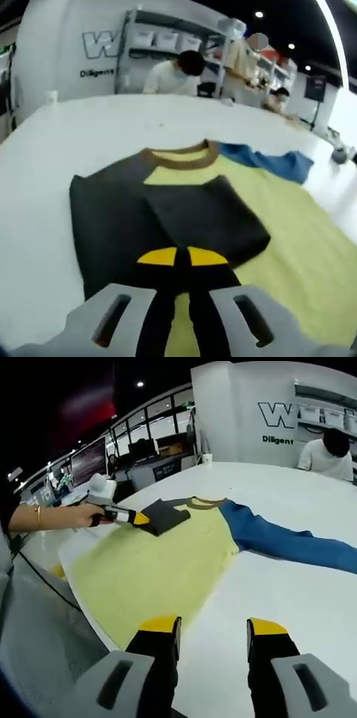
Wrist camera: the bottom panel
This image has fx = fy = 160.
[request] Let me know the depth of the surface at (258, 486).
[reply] about 52.9 centimeters
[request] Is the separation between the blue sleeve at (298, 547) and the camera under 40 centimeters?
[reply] yep
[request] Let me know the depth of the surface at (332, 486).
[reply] about 45.8 centimeters
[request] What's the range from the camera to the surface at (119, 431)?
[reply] about 426.4 centimeters
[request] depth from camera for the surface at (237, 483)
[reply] about 59.4 centimeters
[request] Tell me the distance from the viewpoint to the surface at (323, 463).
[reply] about 69.8 centimeters
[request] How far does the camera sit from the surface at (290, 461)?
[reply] about 181.2 centimeters
